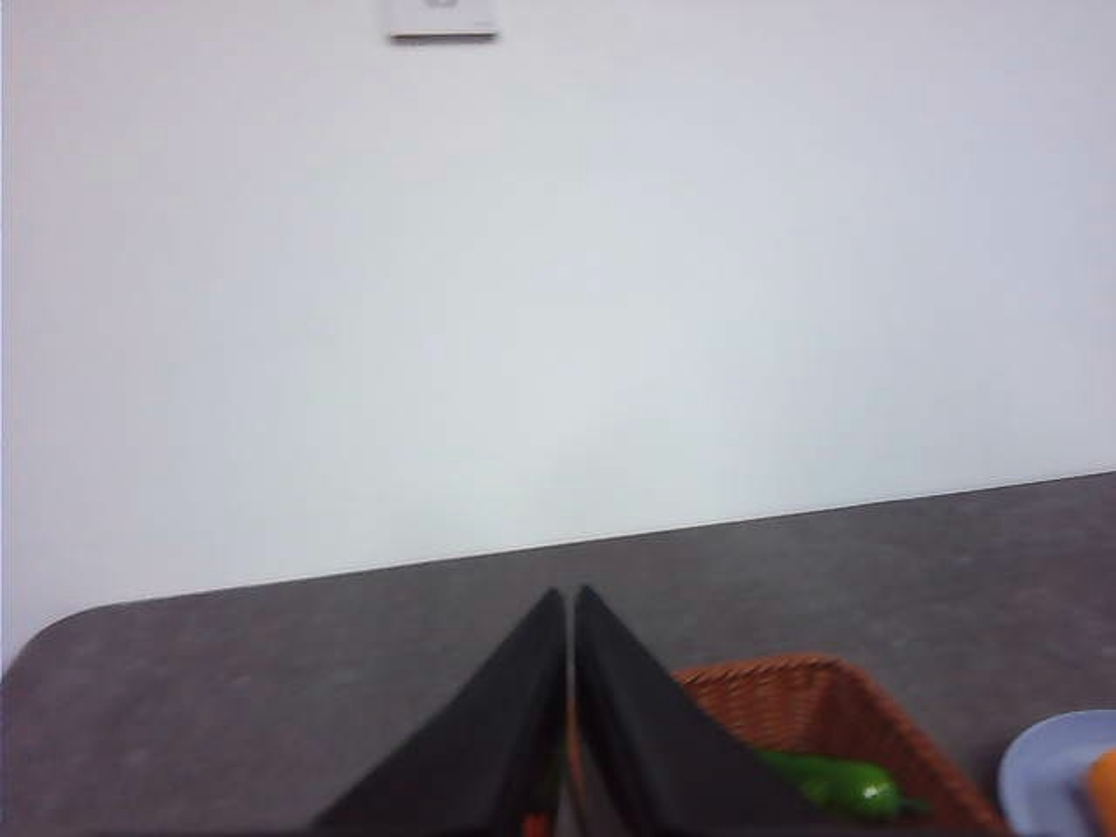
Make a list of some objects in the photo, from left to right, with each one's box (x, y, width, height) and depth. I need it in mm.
1. brown basket: [675, 654, 333, 180], 523 mm
2. green bottle: [755, 750, 171, 71], 434 mm
3. light blue plate: [999, 710, 117, 127], 482 mm

